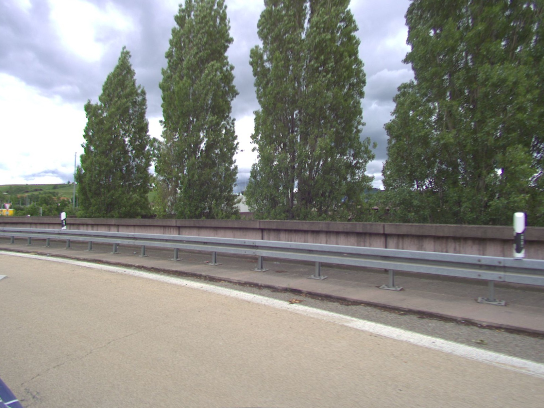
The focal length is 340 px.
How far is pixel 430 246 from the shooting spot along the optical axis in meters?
6.16

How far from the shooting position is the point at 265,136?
17851 mm

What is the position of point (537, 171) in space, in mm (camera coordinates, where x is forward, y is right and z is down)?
(9489, 7088, -839)

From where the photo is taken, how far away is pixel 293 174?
1691 cm

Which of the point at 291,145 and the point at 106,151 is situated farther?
the point at 106,151

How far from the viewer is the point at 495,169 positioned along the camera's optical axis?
34.2 ft

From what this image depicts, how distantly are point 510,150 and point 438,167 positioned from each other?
2422mm

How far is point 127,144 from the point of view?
26982 millimetres

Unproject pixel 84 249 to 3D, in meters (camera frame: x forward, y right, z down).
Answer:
(11.17, -6.37, 1.50)

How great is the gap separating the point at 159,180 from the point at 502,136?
2002 cm

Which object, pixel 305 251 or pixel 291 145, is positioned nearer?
pixel 305 251

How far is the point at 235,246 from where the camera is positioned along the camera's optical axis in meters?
7.05

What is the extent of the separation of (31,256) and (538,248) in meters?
12.3

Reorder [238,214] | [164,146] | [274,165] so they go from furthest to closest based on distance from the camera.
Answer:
1. [238,214]
2. [164,146]
3. [274,165]

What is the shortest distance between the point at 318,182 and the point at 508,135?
796 centimetres

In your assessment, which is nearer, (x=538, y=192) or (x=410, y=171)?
(x=538, y=192)

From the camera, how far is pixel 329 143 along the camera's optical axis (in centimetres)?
1656

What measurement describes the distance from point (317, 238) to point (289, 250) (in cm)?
133

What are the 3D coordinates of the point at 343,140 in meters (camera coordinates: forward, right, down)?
(18.93, 3.89, -3.37)

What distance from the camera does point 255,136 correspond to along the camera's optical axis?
19.0 m

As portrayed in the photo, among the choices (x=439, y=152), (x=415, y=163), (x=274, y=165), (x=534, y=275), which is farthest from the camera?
(x=274, y=165)

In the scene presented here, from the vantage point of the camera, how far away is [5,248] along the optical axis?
11.6 metres

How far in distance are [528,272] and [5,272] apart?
9.97 metres
